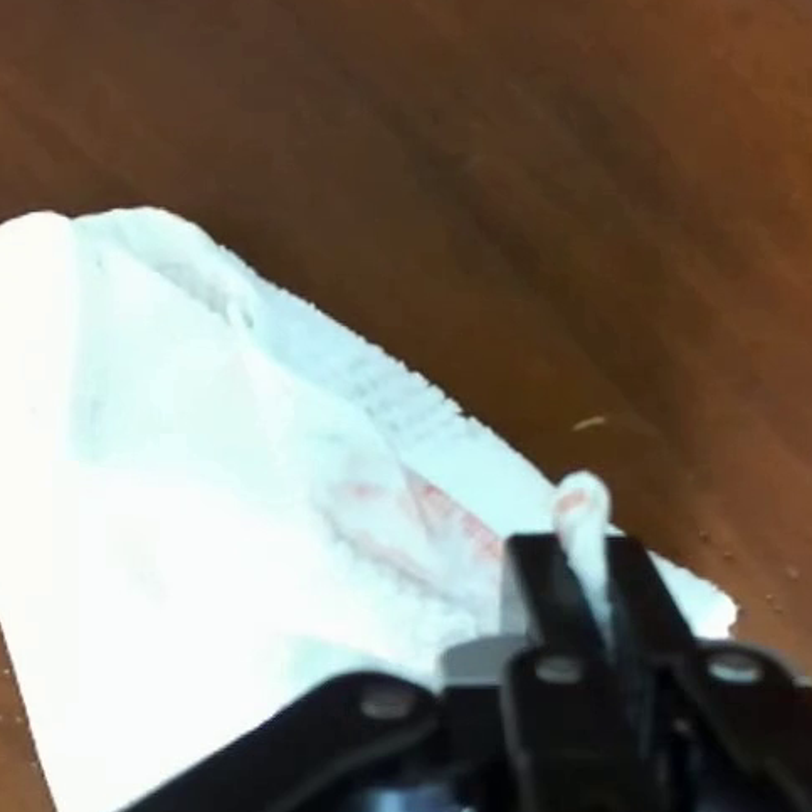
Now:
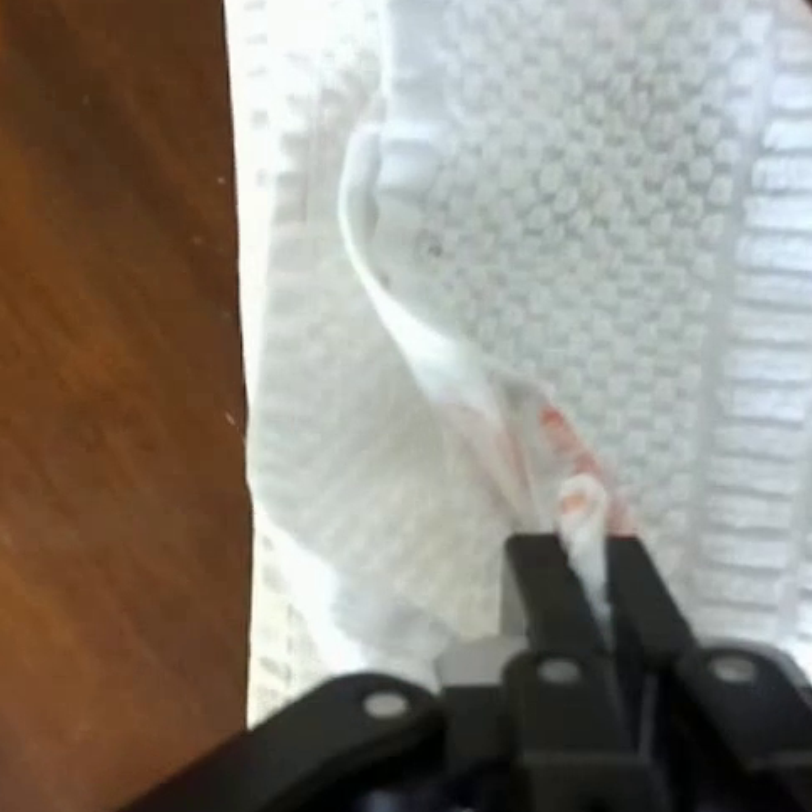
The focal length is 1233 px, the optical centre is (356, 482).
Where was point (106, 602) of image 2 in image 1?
out of view
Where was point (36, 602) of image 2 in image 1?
out of view
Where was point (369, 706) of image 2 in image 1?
on the gripper
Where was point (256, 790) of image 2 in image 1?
on the gripper
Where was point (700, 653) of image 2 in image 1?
on the gripper
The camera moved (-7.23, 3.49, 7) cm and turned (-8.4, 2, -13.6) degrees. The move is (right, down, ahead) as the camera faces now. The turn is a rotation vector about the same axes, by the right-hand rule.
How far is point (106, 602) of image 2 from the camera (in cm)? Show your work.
Same point in image 1: out of view, so can't triangulate
Estimated depth ≈ 25.3 cm
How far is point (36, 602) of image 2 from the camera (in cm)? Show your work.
Same point in image 1: out of view, so can't triangulate
Estimated depth ≈ 25.5 cm
